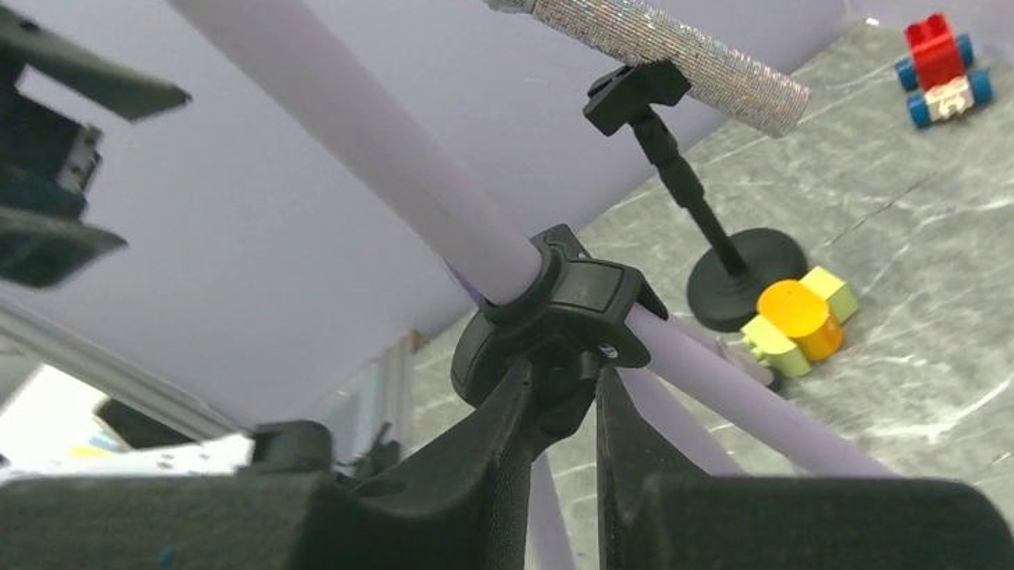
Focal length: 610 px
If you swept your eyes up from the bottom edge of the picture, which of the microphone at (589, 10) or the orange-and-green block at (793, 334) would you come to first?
The orange-and-green block
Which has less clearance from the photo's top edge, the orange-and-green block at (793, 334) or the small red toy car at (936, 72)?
The small red toy car
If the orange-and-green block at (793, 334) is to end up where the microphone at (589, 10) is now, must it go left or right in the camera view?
Left
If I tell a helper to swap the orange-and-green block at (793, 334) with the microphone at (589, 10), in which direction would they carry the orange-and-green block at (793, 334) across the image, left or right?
Left
